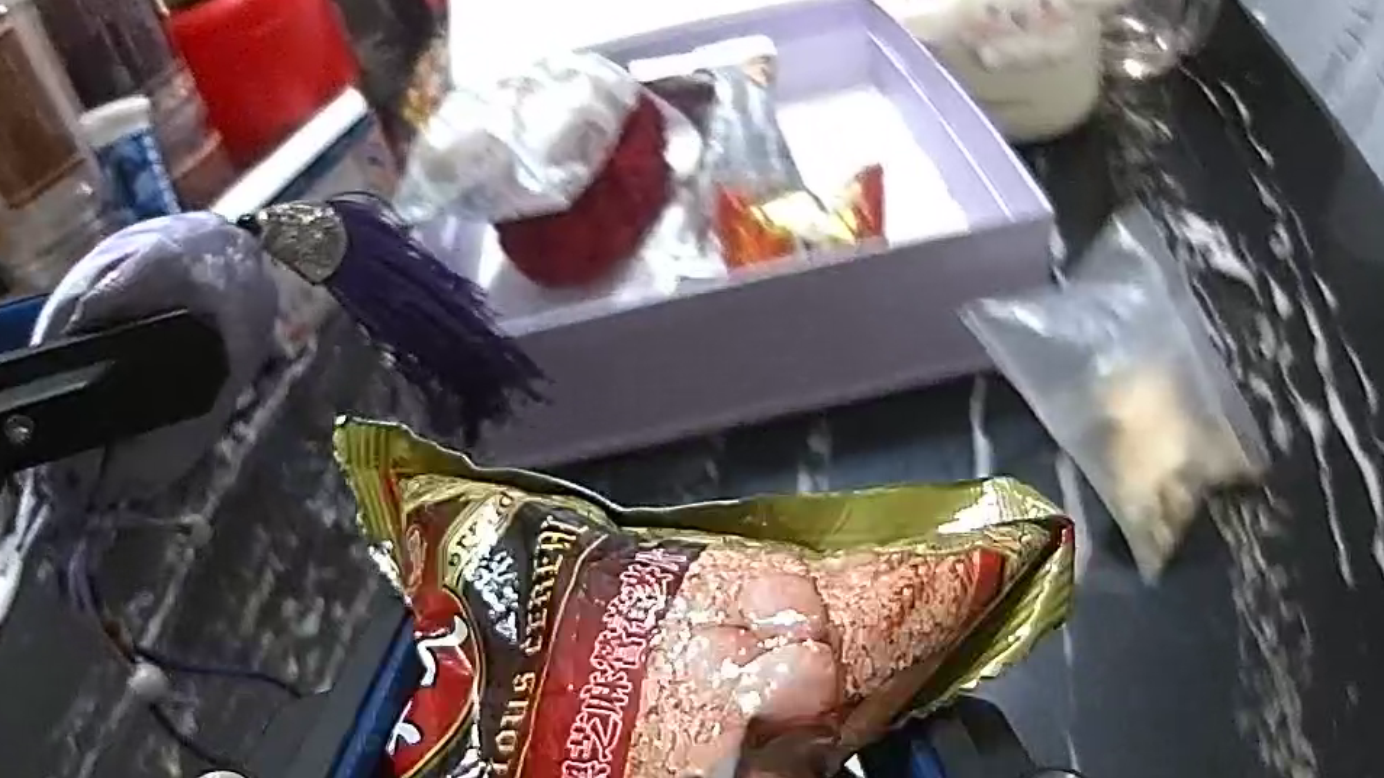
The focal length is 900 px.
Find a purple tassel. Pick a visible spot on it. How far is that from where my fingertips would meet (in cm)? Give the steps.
Where the fingertips would meet: at (646, 624), depth ≈ 12.9 cm
Purple tassel: at (404, 295), depth ≈ 17.7 cm
Forward = object depth − fingertip depth = 17.7 − 12.9 = 4.8 cm
Right of the fingertips ≈ -4.9 cm
Down from the fingertips ≈ -5.3 cm
Distance = √(forward² + right² + down²) = √(4.8² + (-4.9)² + (-5.3)²) = 8.7 cm
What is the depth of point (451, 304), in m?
0.184
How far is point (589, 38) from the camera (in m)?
0.437
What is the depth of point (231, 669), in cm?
27.1
